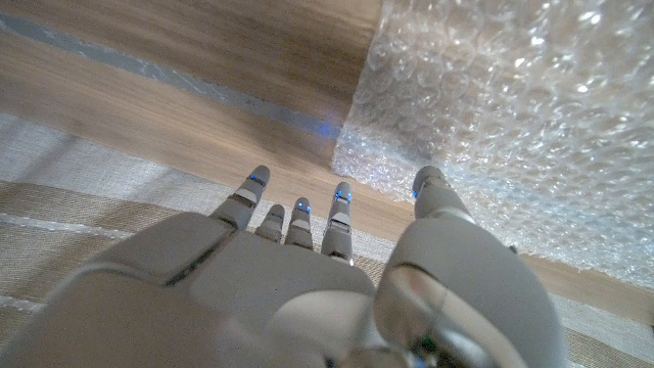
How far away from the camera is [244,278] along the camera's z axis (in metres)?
0.061

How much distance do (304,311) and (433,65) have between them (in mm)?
94

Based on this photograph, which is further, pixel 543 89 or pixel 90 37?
pixel 90 37

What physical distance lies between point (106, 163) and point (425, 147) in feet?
1.621

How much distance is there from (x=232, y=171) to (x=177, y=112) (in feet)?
0.379

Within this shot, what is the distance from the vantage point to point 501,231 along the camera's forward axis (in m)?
0.177

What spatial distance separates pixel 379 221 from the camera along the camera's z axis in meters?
0.319

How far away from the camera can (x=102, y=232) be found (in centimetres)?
35.0

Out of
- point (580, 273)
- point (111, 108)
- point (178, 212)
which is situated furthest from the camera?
point (178, 212)

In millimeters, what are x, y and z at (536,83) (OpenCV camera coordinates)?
(76, -37, 84)

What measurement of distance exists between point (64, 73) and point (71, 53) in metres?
0.050

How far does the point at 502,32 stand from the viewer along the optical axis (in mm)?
73

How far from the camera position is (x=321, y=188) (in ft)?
0.882

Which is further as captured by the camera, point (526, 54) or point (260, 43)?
point (260, 43)

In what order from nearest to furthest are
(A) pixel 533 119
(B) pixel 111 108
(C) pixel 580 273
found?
(A) pixel 533 119 → (B) pixel 111 108 → (C) pixel 580 273

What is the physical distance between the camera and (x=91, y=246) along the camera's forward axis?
1.126 feet

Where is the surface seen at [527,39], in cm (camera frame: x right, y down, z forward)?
(6.3, -4.5, 7.2)

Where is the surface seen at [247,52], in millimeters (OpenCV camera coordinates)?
(-43, -66, 117)

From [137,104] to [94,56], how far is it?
53 millimetres

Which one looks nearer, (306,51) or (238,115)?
(306,51)

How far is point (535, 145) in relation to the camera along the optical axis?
10.4 centimetres

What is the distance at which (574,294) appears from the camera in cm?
38.8

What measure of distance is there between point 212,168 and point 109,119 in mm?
116
